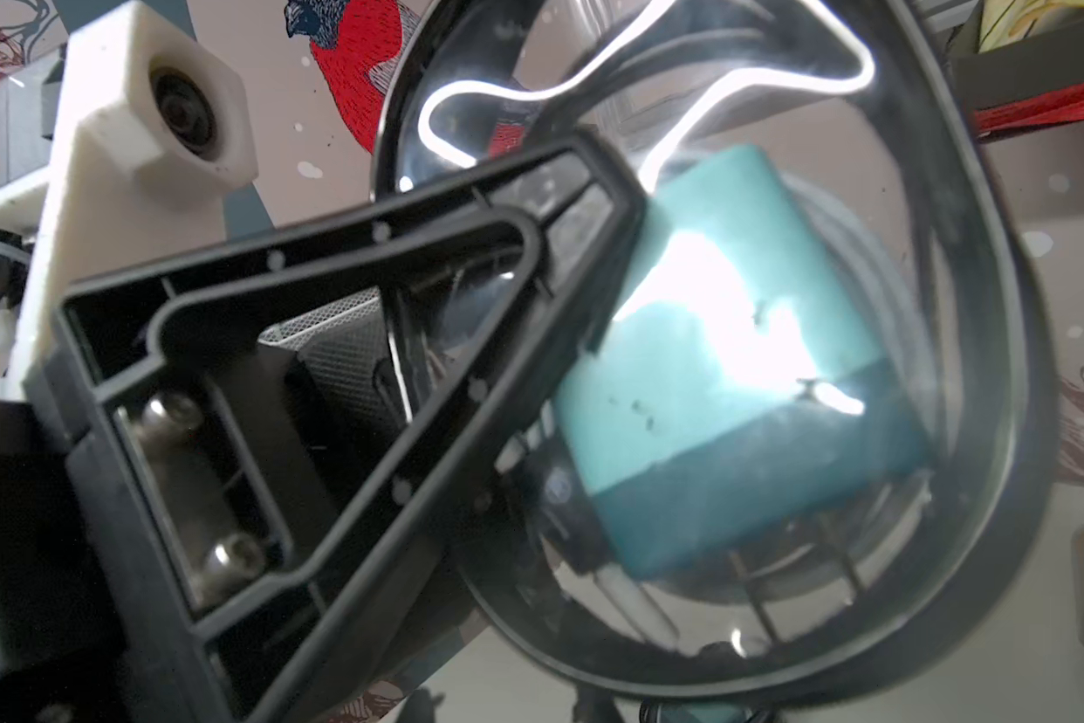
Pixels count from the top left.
Quick one: depth of the teal charger? Roughly is fine. Reply in plain English.
In this image, the depth of the teal charger is roughly 0.07m.
What gripper opening do I need for the teal charger? Roughly is fine. Reply in plain English.
The true width of the teal charger is 0.04m.
